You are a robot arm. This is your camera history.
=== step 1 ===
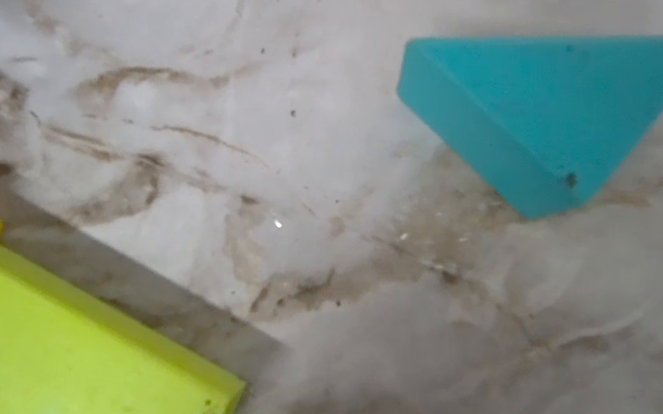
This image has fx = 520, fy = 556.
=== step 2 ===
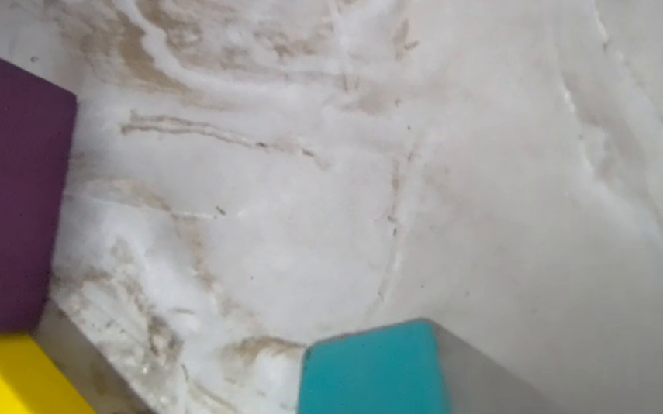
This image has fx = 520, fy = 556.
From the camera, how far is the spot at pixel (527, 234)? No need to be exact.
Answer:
0.10 meters.
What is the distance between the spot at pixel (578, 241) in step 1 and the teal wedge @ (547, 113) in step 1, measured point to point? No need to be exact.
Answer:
0.04 meters.
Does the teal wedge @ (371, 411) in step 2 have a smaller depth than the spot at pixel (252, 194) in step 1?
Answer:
Yes.
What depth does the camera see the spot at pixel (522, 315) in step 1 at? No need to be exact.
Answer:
0.11 meters.
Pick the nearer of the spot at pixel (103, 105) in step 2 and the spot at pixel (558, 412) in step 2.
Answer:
The spot at pixel (558, 412) in step 2.
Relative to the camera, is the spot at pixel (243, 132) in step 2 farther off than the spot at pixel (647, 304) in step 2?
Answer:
Yes.
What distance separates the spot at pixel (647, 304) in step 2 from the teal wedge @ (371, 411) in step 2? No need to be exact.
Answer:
0.06 meters.
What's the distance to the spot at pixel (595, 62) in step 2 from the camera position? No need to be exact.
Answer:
0.10 meters.
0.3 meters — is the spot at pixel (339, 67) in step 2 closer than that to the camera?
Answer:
Yes.
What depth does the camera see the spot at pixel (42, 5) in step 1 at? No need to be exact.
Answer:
0.12 meters.
